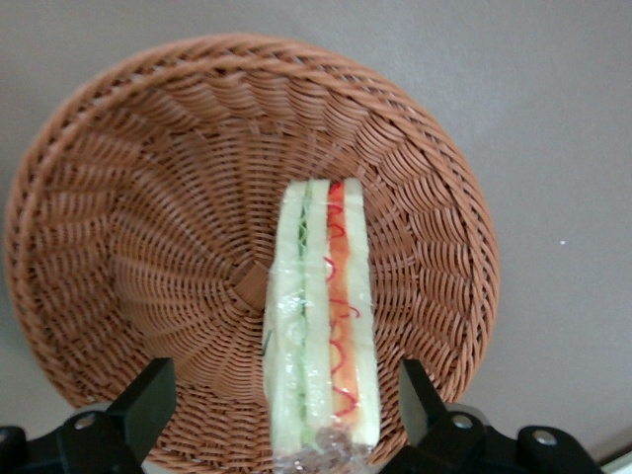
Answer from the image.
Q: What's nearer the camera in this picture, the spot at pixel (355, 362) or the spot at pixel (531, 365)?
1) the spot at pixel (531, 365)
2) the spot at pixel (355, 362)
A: 2
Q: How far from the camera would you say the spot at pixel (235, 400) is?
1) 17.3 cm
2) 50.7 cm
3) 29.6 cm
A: 3
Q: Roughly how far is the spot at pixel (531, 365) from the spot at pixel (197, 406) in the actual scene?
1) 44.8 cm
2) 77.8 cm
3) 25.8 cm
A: 3
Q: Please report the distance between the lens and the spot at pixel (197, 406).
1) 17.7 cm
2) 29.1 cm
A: 2
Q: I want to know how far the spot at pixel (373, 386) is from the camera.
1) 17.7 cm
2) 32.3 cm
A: 1
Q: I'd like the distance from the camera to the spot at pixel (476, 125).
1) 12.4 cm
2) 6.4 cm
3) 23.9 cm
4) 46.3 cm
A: 3
